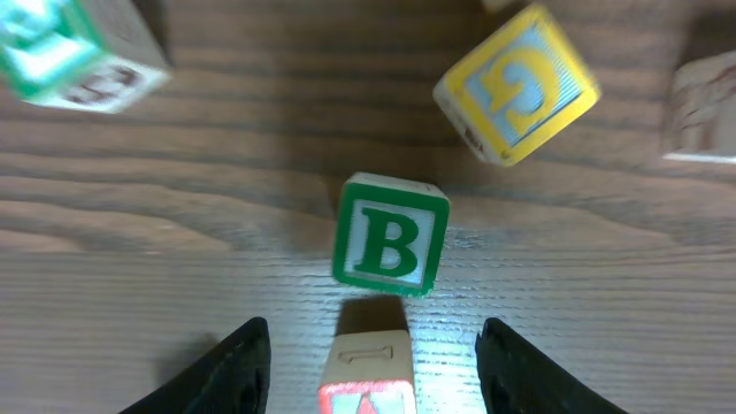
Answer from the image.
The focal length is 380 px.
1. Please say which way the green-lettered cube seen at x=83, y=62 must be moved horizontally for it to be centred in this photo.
right
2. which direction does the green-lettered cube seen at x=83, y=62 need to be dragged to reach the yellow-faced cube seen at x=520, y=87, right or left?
right
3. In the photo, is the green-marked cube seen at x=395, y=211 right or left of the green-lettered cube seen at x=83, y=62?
right
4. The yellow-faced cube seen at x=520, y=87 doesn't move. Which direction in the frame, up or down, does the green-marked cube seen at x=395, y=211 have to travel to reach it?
up
